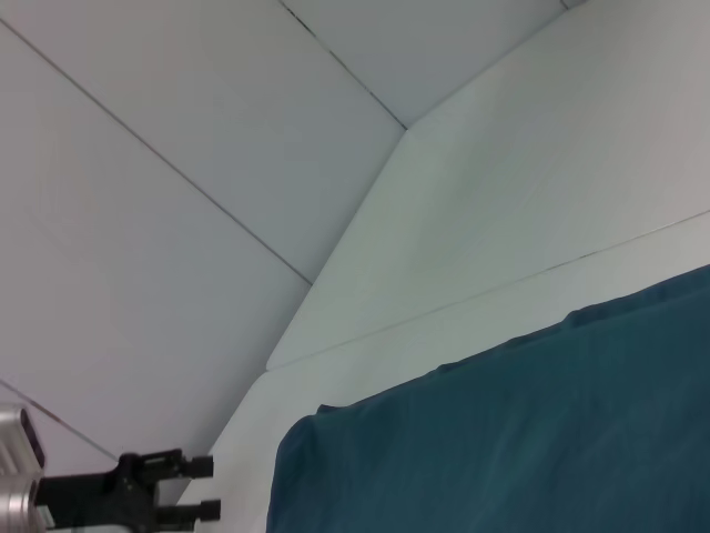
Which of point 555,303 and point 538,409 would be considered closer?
point 538,409

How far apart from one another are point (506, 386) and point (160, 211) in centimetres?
71.5

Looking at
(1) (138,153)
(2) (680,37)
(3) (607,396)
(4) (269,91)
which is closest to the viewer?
(3) (607,396)

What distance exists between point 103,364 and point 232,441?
0.221 metres

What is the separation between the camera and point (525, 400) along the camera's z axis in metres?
0.455

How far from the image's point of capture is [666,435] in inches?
13.60

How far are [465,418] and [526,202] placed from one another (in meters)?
0.273

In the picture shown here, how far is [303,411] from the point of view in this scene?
77.5cm

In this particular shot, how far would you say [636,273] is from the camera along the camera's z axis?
472 mm

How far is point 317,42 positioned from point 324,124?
158 mm

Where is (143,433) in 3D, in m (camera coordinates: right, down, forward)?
(-0.309, 0.233, 0.962)

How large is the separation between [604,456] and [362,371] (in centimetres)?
37.5

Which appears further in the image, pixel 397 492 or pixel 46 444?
pixel 46 444

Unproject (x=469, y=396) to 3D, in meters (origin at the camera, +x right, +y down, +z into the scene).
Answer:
(0.083, 0.097, 0.514)

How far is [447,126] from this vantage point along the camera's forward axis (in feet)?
3.623

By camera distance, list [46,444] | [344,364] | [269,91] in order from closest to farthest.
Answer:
[344,364], [46,444], [269,91]

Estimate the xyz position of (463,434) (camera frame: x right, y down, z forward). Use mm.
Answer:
(73, 118, 481)

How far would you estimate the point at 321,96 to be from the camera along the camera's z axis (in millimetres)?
1228

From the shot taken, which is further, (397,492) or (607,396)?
(397,492)

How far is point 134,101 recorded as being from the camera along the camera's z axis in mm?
1053

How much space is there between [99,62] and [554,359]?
34.19 inches

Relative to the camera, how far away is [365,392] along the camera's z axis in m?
0.677

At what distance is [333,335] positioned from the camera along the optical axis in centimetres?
86.8
